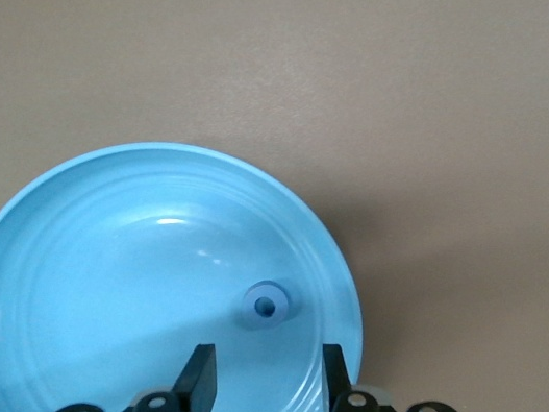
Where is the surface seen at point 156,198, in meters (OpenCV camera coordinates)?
(-0.060, -0.004, 0.211)

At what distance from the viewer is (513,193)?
0.714ft

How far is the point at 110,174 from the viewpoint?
0.202 m

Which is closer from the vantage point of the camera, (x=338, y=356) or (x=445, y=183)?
(x=338, y=356)

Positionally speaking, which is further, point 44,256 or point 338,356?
point 44,256

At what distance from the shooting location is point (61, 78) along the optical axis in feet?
0.693

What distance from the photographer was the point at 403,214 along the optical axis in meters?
0.219

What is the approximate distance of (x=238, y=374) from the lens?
22.0 centimetres

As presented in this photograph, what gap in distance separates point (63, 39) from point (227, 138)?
0.315 feet

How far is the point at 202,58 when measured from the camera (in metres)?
0.210

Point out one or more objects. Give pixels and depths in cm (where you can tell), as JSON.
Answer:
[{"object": "blue ring letter", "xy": [266, 303]}, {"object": "blue plate", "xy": [80, 292], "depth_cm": 21.6}]

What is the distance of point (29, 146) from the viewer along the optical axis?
0.215 meters

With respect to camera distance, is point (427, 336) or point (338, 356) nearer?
point (338, 356)

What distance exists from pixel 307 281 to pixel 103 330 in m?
0.113

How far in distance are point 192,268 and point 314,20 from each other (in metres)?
0.144

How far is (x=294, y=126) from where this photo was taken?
21.4 centimetres

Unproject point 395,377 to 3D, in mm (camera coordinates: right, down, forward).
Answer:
(70, 99, 227)

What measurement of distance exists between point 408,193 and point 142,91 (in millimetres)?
151
